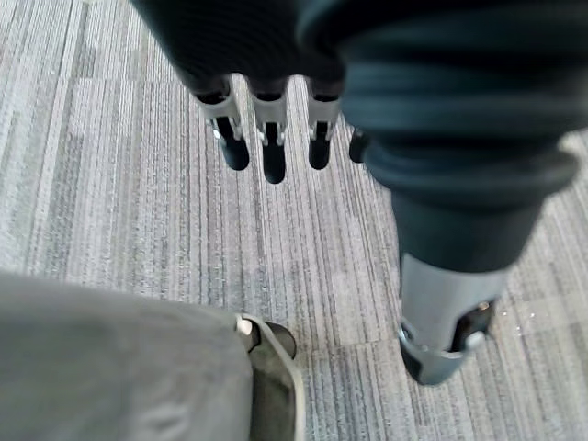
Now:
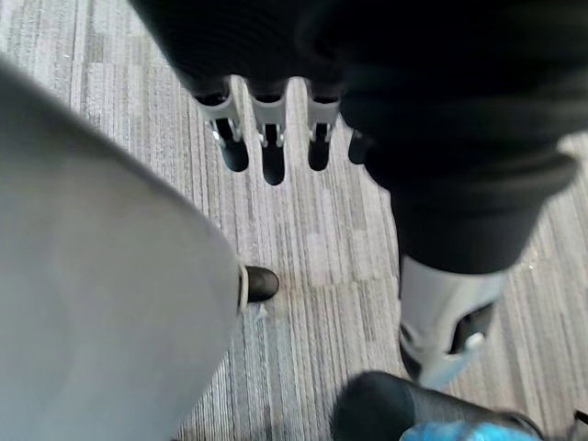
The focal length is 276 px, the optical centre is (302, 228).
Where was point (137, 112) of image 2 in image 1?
[127, 131]
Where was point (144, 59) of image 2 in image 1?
[140, 73]
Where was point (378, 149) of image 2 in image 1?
on the gripper
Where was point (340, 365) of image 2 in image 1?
out of view
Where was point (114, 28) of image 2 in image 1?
[108, 42]
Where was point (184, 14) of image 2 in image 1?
on the gripper
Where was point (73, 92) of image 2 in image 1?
[54, 110]
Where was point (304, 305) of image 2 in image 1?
[331, 372]
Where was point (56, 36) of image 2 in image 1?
[42, 51]
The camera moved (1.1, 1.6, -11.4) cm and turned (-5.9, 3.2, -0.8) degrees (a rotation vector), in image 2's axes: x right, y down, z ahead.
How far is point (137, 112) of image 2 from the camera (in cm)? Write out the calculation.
Same point in image 1: (127, 131)
Lens distortion: small
With the camera's turn undone = (127, 131) rotated by (5.9, -3.2, 0.8) degrees = (98, 90)
Shift in x = 98 - 137 = -39 px
Pixels from centre = 98 - 302 = -204 px
Depth = (focal length * move right - pixels from centre * move ahead) / shift = (276 * 1.1 - (-204) * (-11.4)) / (-39) = (303.6 - 2325.6) / (-39) = -2022 / (-39) = 51.8 cm
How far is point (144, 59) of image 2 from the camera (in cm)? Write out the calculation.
Same point in image 1: (140, 73)
Lens distortion: small
With the camera's turn undone = (140, 73) rotated by (5.9, -3.2, 0.8) degrees = (109, 24)
Shift in x = 109 - 144 = -35 px
Pixels from centre = 109 - 302 = -193 px
Depth = (focal length * move right - pixels from centre * move ahead) / shift = (276 * 1.1 - (-193) * (-11.4)) / (-35) = (303.6 - 2200.2) / (-35) = -1896.6 / (-35) = 54.2 cm
